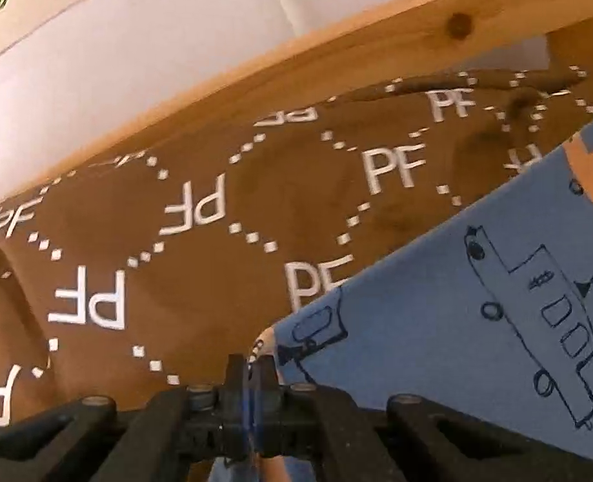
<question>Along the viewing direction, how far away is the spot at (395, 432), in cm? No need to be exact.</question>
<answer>9 cm or so.</answer>
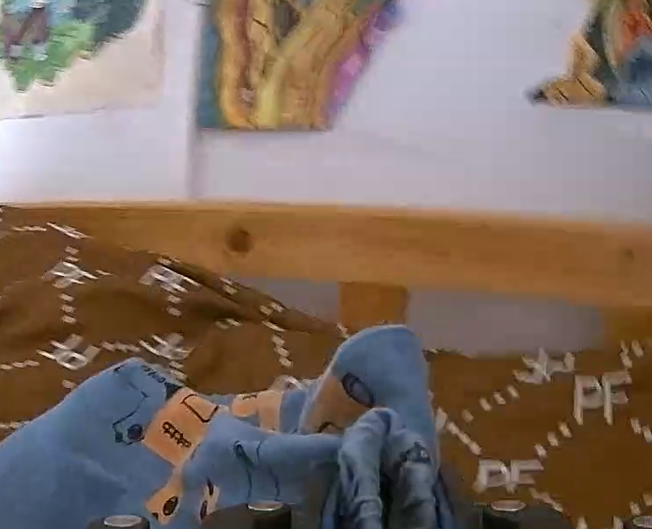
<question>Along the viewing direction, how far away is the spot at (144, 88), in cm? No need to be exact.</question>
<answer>60 cm or so.</answer>
